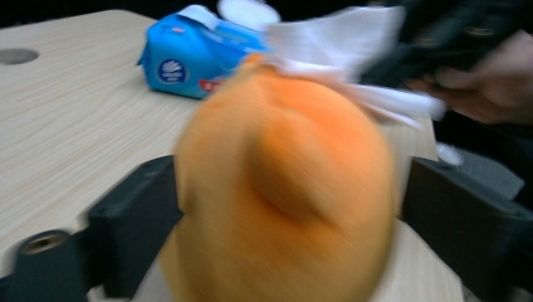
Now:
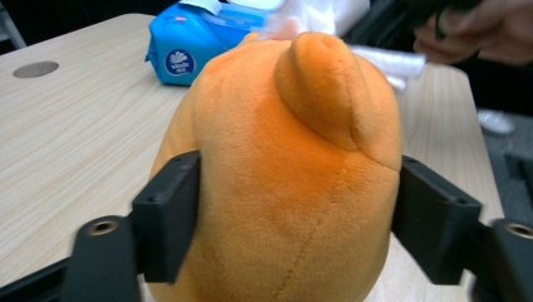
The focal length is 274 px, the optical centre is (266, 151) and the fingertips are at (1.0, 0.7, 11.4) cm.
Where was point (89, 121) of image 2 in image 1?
[72, 119]
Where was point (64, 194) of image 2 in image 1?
[44, 194]
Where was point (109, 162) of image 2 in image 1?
[94, 165]
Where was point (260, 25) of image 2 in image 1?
[256, 47]
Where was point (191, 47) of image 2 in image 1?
[186, 58]
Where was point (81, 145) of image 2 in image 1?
[62, 144]
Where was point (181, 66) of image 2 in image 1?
[173, 75]
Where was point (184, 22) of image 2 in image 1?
[181, 33]
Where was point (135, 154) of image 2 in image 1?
[120, 158]
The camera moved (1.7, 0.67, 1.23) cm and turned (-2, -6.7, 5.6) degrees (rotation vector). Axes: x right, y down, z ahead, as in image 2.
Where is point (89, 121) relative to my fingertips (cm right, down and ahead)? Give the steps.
In image 1: (72, 119)
Lens distortion: small
Without the rotation = (72, 119) rotated by (2, 6.7, -5.6) degrees = (114, 128)
Disparity in x = 114 − 89 = 25 px
Pixels from centre = 114 − 266 = -152 px
Depth = (focal length × move right − pixels from centre × move ahead) ÷ disparity = (274 × 1.7 − (-152) × 1.23) ÷ 25 = (465.8 − (-186.96)) ÷ 25 = 652.76 ÷ 25 = 26.1 cm
Right of the camera = (x − centre x) × depth ÷ focal length = (89 − 266) × 26.1 ÷ 274 = -16.9 cm
Down from the camera = (y − centre y) × depth ÷ focal length = (121 − 151) × 26.1 ÷ 274 = -2.9 cm
Offset = (right, down, depth) − fingertips = (-16.9, -2.9, 26.1) − (1.0, 0.7, 11.4) = (-17.9, -3.6, 14.7) cm
Between the fingers? no
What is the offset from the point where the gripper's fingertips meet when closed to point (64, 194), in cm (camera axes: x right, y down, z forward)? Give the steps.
In image 1: (44, 194)
Lens distortion: small
Without the rotation = (44, 194) rotated by (2, 6.7, -5.6) degrees = (98, 199)
Disparity in x = 98 − 64 = 34 px
Pixels from centre = 98 − 266 = -168 px
Depth = (focal length × move right − pixels from centre × move ahead) ÷ disparity = (274 × 1.7 − (-168) × 1.23) ÷ 34 = (465.8 − (-206.64)) ÷ 34 = 672.44 ÷ 34 = 19.8 cm
Right of the camera ≈ -14.8 cm
Down from the camera ≈ 3.2 cm
Offset = (right, down, depth) − fingertips = (-14.8, 3.2, 19.8) − (1.0, 0.7, 11.4) = (-15.8, 2.5, 8.4) cm
Between the fingers? no
